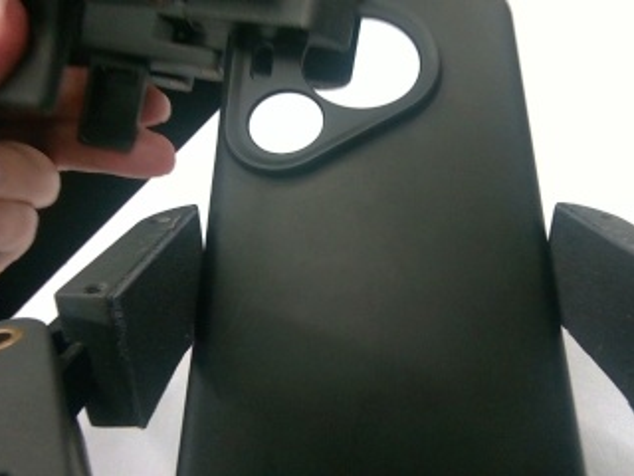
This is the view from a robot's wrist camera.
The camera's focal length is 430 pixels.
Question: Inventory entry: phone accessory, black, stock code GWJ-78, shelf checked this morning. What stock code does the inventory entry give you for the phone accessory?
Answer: The stock code is GWJ-78.

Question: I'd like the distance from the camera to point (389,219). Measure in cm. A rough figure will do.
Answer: 9 centimeters

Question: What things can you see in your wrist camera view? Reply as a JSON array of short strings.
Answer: ["black phone case", "black gripper fingers", "human hand", "black mechanical part", "white surface"]

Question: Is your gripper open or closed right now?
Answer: Open, around the item

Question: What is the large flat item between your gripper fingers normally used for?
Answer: It is normally used to protect a phone from scratches and knocks.

